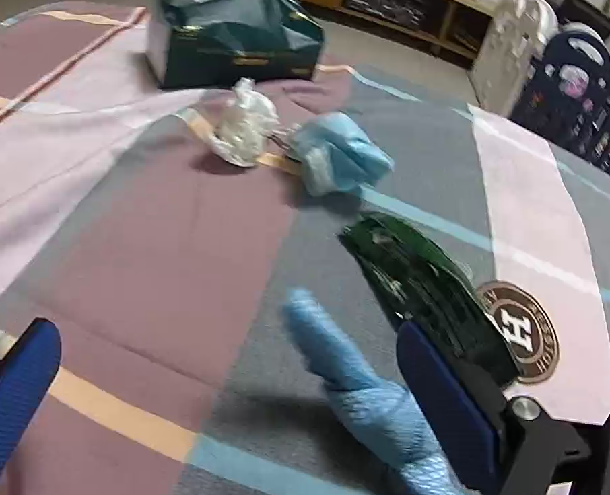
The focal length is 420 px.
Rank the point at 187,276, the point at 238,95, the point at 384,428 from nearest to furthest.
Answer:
the point at 384,428
the point at 187,276
the point at 238,95

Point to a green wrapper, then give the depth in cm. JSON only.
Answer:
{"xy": [431, 292], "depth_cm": 22.5}

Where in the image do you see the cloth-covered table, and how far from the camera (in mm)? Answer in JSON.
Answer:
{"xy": [134, 245], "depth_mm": 220}

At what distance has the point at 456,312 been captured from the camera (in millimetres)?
213

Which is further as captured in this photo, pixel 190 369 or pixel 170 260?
pixel 170 260

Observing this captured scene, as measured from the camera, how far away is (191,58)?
317mm

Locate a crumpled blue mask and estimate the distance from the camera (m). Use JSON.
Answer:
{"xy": [341, 153], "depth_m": 0.266}

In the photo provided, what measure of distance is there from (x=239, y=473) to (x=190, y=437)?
2.7cm

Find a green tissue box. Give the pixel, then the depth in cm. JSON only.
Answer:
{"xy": [235, 42], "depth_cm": 32.6}

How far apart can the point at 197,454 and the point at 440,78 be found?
211.0 centimetres

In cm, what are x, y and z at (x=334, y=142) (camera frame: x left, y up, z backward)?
(-2.1, 6.8, -26.6)

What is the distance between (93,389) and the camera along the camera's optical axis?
0.528 feet

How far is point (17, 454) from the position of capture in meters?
0.13

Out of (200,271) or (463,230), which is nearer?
(200,271)

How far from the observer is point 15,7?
5.043 feet

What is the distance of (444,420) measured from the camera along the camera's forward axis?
0.293 feet

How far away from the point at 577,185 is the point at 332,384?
17.50 inches

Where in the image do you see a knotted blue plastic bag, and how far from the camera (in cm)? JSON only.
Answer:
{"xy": [378, 418], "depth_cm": 16.0}

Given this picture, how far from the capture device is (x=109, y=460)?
0.14 metres

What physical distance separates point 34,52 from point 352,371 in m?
0.43

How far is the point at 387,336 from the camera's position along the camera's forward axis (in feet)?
0.75

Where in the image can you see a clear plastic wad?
(244, 124)

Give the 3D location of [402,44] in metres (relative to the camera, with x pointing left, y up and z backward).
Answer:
(-0.586, 1.101, -2.077)
